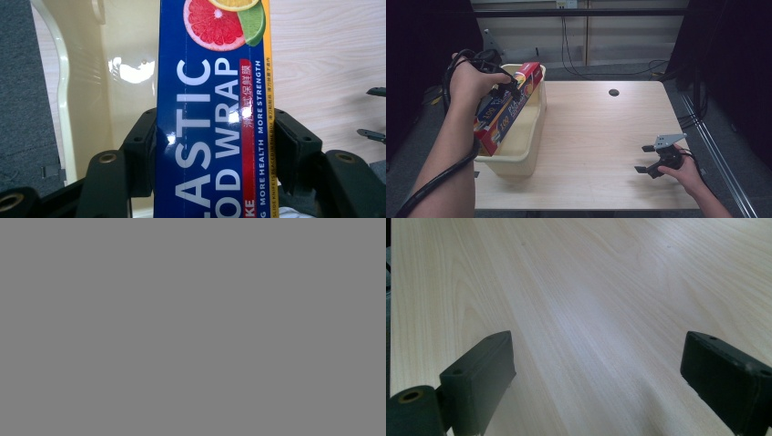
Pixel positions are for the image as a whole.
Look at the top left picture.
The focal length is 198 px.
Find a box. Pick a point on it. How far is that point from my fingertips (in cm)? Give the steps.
Where the fingertips would meet: pixel (210, 122), depth ≈ 11.4 cm
Box: pixel (211, 113), depth ≈ 8.6 cm
Ahead = object depth - fingertip depth = 8.6 - 11.4 = -2.8 cm
Right of the fingertips ≈ -0.2 cm
Down from the fingertips ≈ -0.5 cm
Total distance = sqrt(ahead^2 + right^2 + down^2) = sqrt((-2.8)^2 + (-0.2)^2 + (-0.5)^2) = 2.9 cm
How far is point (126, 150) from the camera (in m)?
0.071
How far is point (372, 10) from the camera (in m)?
0.457
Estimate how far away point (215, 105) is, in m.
0.086
